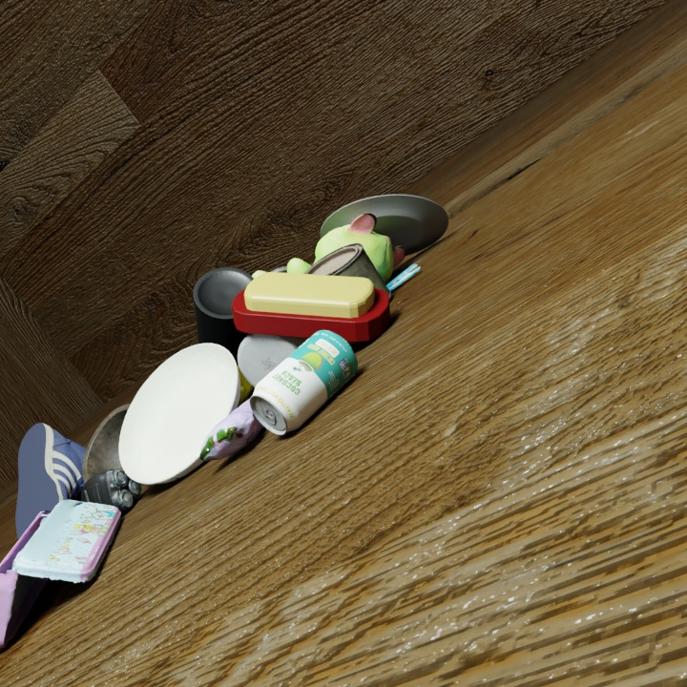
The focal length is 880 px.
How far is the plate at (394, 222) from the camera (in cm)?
121.8
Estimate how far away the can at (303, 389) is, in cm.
80.4
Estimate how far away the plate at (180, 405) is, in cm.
101.3
